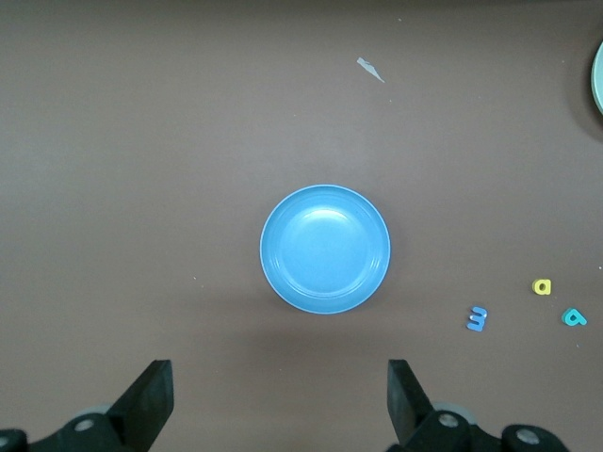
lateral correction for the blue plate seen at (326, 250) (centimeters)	right by 4
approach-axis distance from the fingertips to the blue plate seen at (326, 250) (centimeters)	41
